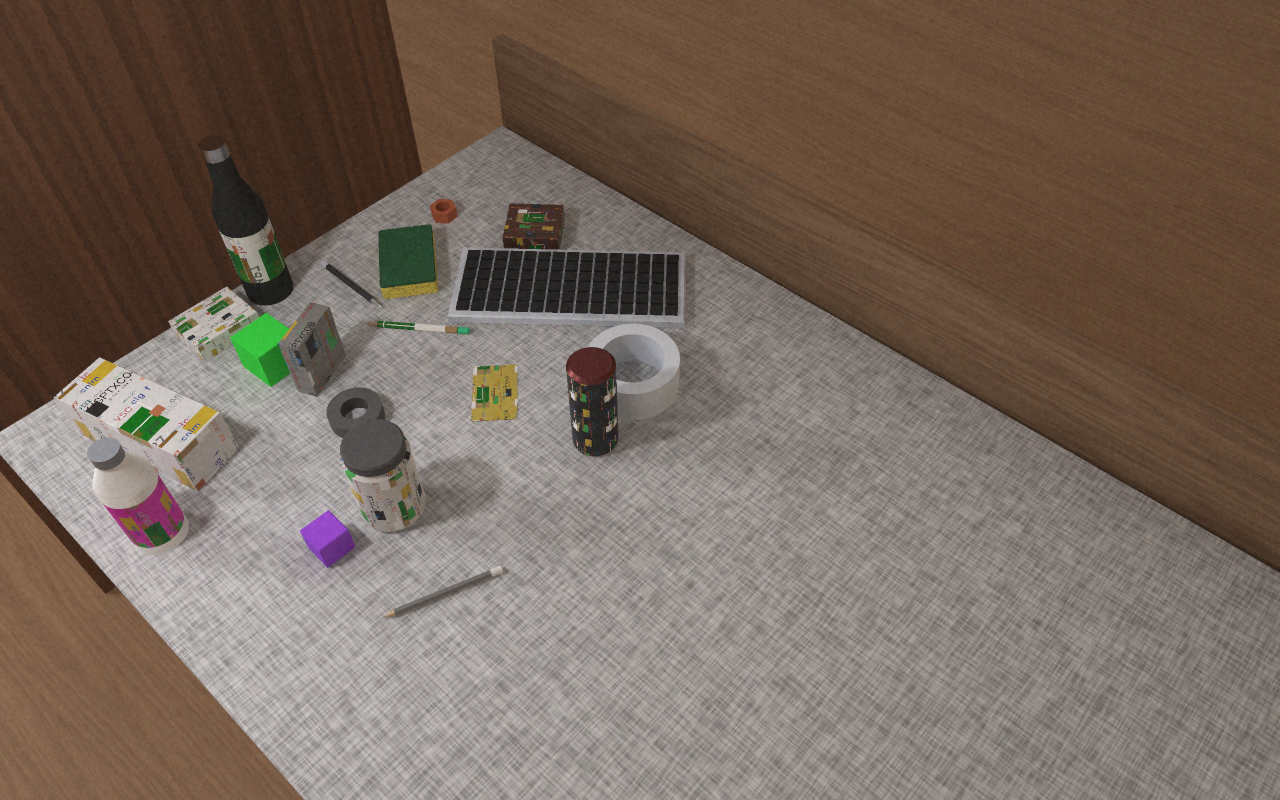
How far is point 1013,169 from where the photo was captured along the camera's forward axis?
255.2cm

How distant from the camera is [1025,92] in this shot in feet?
9.087

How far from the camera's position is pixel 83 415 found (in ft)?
3.625

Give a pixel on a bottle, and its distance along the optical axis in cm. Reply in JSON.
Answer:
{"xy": [245, 228], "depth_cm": 119.7}

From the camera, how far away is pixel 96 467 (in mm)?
960

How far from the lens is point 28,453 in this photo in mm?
1143

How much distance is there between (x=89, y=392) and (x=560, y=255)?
58.2 cm

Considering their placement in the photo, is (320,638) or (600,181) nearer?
(320,638)

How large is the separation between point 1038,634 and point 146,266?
52.08 inches

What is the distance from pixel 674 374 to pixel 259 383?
19.88 inches

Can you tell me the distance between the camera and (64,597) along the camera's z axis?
1782 mm

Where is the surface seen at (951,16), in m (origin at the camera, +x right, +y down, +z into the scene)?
(0.946, -1.165, 3.026)

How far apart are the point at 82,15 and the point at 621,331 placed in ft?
2.578

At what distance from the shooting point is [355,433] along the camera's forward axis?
1.012 meters

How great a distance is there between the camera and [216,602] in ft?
3.350

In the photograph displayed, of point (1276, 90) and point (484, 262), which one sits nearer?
point (484, 262)

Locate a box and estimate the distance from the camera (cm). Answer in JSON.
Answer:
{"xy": [534, 226], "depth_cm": 135.0}

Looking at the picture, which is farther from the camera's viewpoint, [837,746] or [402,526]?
[402,526]

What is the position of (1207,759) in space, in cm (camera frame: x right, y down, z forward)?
(52.1, 33.0, 91.5)
